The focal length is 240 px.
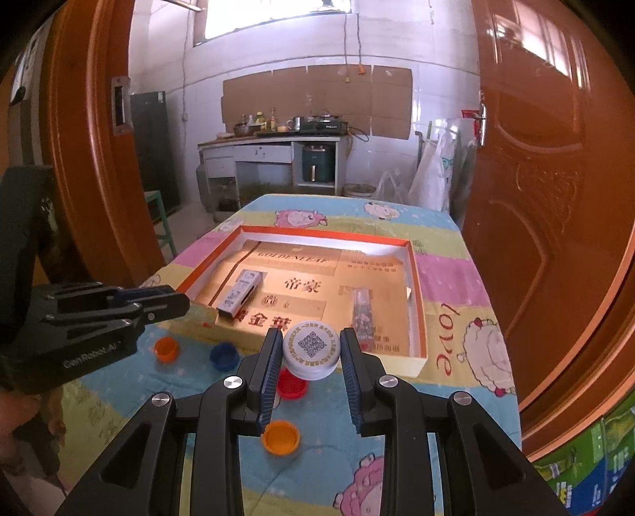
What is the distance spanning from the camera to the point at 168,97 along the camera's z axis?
1.98 metres

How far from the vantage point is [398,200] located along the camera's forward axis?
130.5 centimetres

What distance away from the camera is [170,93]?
1952mm

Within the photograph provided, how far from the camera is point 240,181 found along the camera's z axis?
1.90 meters

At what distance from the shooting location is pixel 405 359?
0.20m

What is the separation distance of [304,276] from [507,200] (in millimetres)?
712

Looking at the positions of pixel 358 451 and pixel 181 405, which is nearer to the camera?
pixel 181 405

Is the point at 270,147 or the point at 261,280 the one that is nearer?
the point at 261,280

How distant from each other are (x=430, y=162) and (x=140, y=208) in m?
1.41

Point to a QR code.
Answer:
[310,349]

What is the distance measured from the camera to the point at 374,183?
6.621ft

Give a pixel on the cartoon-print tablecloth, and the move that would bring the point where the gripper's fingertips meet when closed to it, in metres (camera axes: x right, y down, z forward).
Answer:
[468,286], offset (0.243, -0.014, 0.198)

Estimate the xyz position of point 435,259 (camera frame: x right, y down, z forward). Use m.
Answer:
(0.213, -0.021, 0.389)

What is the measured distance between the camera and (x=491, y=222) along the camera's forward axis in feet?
2.30

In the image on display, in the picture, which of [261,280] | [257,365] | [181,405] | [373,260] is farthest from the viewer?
[373,260]

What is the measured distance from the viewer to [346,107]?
1.73m

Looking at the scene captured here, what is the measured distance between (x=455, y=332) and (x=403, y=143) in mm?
1973

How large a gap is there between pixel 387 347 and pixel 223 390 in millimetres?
211

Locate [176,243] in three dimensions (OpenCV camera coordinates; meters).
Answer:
(-1.161, -0.237, 1.855)
